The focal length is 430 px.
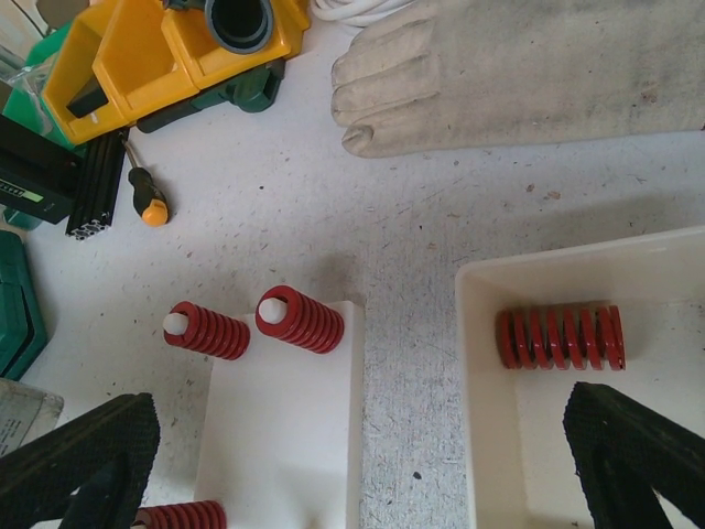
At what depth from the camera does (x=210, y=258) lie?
1.259 feet

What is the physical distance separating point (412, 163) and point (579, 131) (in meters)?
0.11

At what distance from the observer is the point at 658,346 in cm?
19.9

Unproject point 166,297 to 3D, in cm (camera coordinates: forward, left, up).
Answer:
(39.6, 16.9, -3.2)

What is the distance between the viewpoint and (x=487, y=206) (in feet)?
0.88

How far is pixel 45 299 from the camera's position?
508 mm

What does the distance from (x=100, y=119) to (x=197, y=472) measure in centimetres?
43.9

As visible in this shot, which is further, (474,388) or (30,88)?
(30,88)

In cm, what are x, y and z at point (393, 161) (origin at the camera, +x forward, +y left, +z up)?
(31.9, -3.3, 7.5)

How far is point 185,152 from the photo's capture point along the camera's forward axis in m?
0.47

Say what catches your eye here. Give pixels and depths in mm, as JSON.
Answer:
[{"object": "screwdriver", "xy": [143, 196], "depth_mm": 429}, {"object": "glove", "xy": [518, 66], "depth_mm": 271}, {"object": "cream tray", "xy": [479, 331], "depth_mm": 190}, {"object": "loose spring", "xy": [560, 336], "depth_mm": 198}]

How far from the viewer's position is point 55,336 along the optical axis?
1.539 feet

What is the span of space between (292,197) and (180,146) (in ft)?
0.65

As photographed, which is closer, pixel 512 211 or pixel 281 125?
pixel 512 211

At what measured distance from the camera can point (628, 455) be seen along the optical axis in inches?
2.89

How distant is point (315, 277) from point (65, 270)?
1.214 feet

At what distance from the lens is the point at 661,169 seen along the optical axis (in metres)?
0.23

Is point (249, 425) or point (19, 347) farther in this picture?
point (19, 347)
